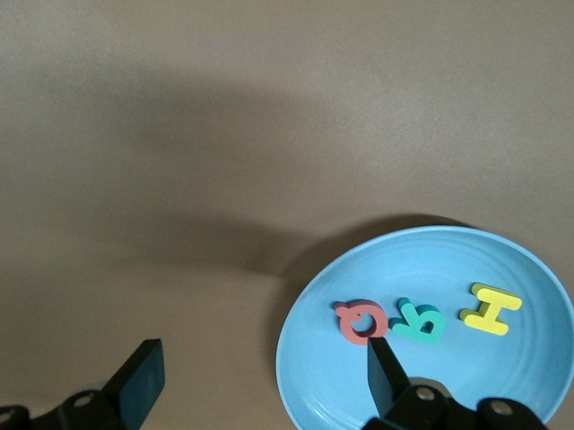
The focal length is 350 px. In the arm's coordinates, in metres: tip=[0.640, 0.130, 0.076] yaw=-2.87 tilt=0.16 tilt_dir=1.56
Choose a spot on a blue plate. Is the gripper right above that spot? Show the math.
Blue plate: pixel (427, 264)
Spot straight below the gripper: (277, 273)
Gap right in the image: about 0.100 m
Gap up in the image: about 0.009 m
Image right, in the arm's axes = (cos(yaw), sin(yaw)) = (cos(-2.87), sin(-2.87)) = (-0.963, -0.268)
Image up, in the arm's axes = (-sin(yaw), cos(yaw)) = (0.268, -0.963)
Move = gap right * image right + gap up * image up = 0.100 * (-0.963, -0.268) + 0.009 * (0.268, -0.963) = (-0.094, -0.035) m
Target = tip + move = (0.640, 0.130) + (-0.094, -0.035) = (0.546, 0.095) m
Length of the move = sqrt((-0.094)^2 + (-0.035)^2) = 0.100 m
Lined up (within 0.02 m)? 0.100 >= 0.02, so no
